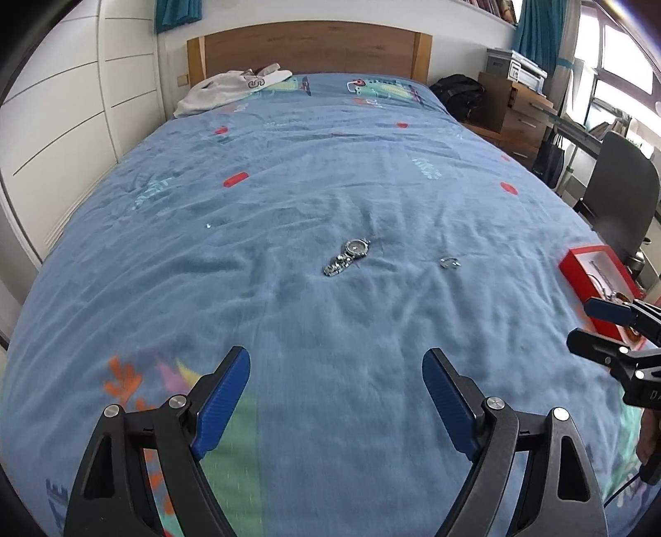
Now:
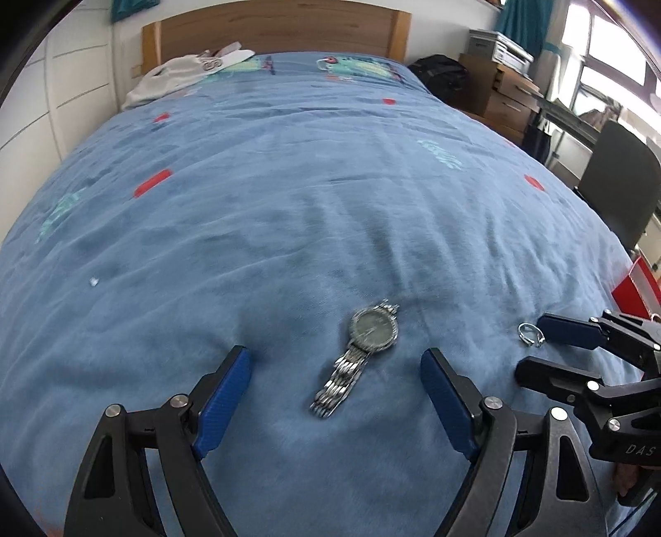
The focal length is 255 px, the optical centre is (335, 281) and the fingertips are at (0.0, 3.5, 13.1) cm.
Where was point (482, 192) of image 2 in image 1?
[446, 193]
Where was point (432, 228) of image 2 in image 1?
[397, 210]
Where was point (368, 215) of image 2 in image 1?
[362, 202]
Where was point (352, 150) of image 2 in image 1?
[361, 167]
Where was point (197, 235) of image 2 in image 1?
[272, 208]
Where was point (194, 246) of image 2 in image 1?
[271, 212]
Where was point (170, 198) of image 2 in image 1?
[251, 189]
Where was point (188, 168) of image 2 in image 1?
[260, 173]
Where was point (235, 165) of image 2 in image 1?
[290, 174]
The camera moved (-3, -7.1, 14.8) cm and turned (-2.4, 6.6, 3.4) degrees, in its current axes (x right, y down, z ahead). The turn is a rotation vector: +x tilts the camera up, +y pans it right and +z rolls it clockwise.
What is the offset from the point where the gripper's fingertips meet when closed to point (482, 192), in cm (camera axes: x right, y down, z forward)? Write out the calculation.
Same point in image 1: (446, 193)
Lens distortion: too large to triangulate
Depth by eye ~ 23.1 cm
Right of the camera ~ 16.0 cm
Down from the camera ~ -9.7 cm
From the fingertips = (right, down, depth) - fingertips = (16.0, -9.7, 23.1) - (0.0, 3.5, 13.1) = (16.0, -13.2, 10.0) cm
If I closed now, would that point be between the fingertips? no
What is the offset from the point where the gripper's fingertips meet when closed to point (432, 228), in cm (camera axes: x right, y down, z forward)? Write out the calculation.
Same point in image 1: (397, 210)
Lens distortion: small
Without the rotation = (397, 210) rotated by (2.4, -6.6, -3.4) degrees = (363, 197)
Disparity in x = 363 - 432 = -69 px
Pixels from centre = 363 - 335 = 28 px
Depth = (focal length * move right - pixels from centre * move ahead) / disparity = (255 * (-3) - 28 * 14.8) / (-69) = (-765 - 414.4) / (-69) = -1179.4 / (-69) = 17.1 cm
Right of the camera ~ 7.0 cm
Down from the camera ~ -3.8 cm
From the fingertips = (right, down, depth) - fingertips = (7.0, -3.8, 17.1) - (0.0, 3.5, 13.1) = (7.0, -7.3, 4.0) cm
If I closed now, would that point be between the fingertips? no
